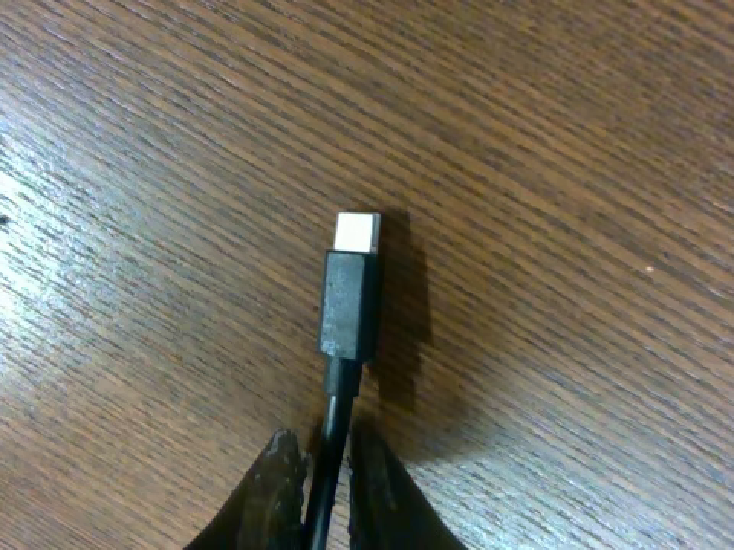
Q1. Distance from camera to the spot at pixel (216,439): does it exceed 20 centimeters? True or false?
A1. false

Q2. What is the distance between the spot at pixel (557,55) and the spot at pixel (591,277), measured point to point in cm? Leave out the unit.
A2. 3.7

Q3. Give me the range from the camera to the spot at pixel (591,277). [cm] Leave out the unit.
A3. 8.7

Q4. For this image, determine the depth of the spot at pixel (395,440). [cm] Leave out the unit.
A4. 9.6

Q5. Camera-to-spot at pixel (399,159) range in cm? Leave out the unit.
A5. 8.6

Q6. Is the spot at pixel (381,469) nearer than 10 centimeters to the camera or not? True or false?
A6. true

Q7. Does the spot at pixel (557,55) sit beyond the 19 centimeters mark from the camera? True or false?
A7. false

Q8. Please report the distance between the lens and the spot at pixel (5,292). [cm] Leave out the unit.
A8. 10.0

